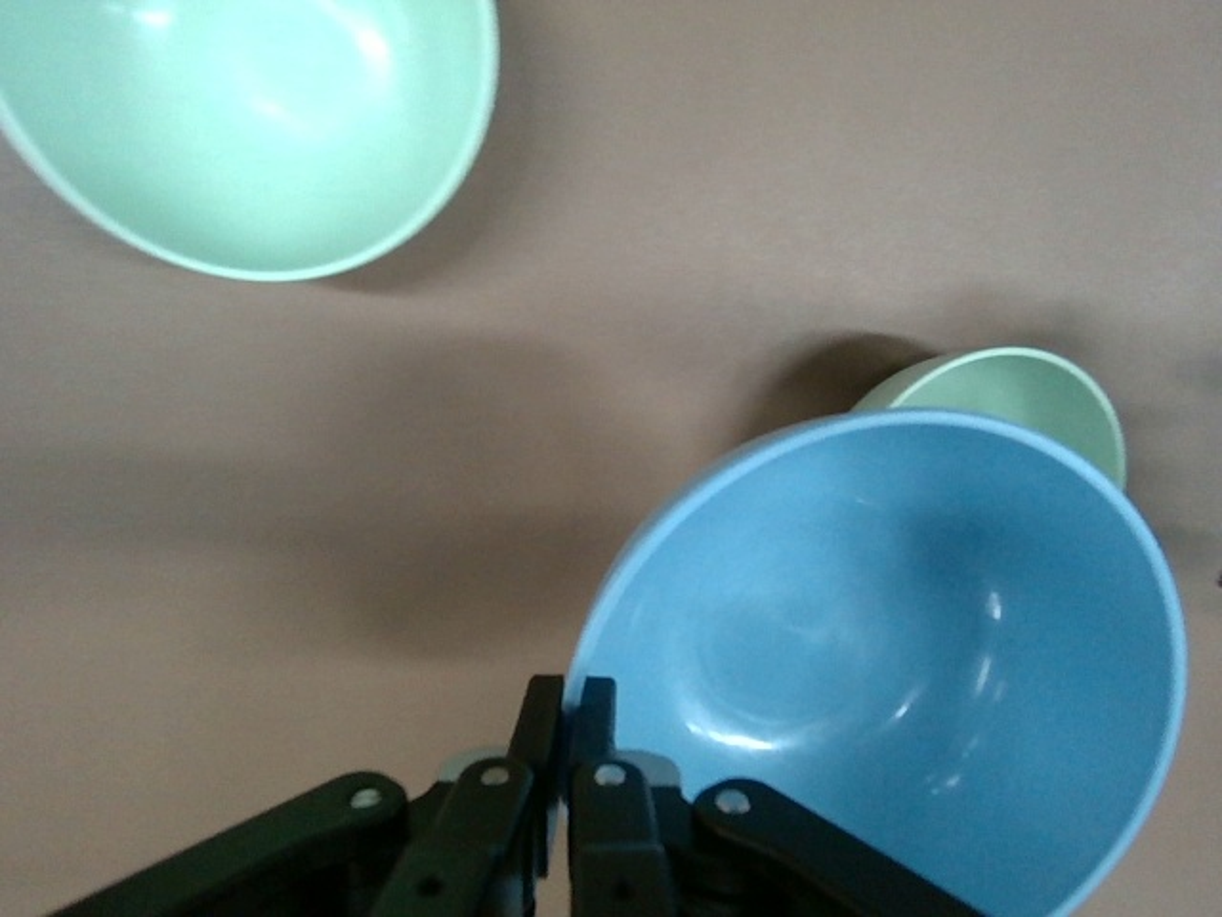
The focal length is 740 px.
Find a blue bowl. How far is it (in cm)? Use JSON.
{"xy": [905, 619], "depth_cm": 18.9}
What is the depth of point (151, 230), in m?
0.21
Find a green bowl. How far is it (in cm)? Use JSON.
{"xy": [243, 138], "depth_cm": 24.5}
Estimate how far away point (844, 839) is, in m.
0.10
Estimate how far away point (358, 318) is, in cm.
27.4
